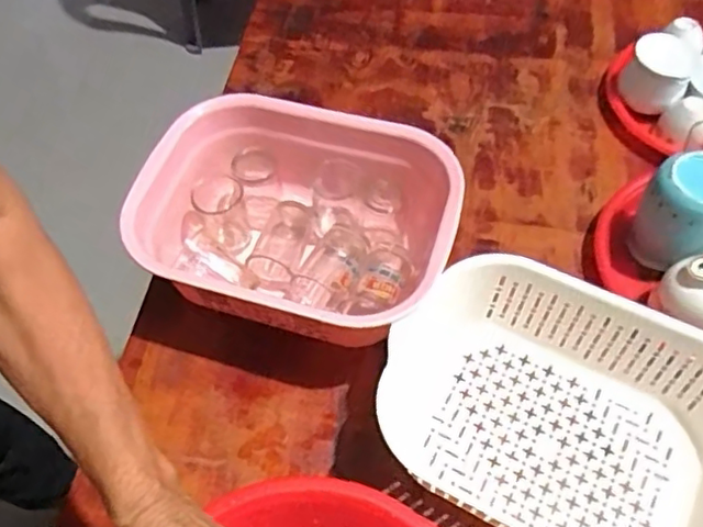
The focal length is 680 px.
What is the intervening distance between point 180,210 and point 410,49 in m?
0.41

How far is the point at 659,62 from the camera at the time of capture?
2.645 feet

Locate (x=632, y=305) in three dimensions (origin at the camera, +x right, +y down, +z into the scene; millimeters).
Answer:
(235, 36, 587)

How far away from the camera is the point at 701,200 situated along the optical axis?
2.093 feet

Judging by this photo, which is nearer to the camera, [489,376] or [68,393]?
[68,393]

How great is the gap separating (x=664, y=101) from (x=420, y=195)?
33.3cm

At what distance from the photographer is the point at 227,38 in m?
1.69

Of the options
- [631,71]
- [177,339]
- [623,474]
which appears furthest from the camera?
[631,71]

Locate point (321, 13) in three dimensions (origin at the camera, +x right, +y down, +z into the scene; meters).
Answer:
(-0.045, -0.364, 0.985)

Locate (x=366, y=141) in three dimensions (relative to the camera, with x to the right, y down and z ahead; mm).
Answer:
(15, -127, 704)

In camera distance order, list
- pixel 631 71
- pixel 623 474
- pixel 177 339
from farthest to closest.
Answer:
pixel 631 71 → pixel 177 339 → pixel 623 474

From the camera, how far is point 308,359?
714 mm

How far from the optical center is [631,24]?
93.2cm

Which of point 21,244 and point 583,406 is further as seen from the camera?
point 583,406

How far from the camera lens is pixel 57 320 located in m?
0.36

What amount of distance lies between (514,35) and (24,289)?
0.78 m

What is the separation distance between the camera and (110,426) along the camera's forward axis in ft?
1.19

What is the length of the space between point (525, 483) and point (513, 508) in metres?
0.03

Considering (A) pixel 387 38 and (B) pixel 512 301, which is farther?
(A) pixel 387 38

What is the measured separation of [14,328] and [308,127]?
0.43 m

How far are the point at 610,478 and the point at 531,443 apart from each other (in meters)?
0.07

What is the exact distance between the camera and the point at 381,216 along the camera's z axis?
741 millimetres

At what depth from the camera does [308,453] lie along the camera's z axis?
616 mm
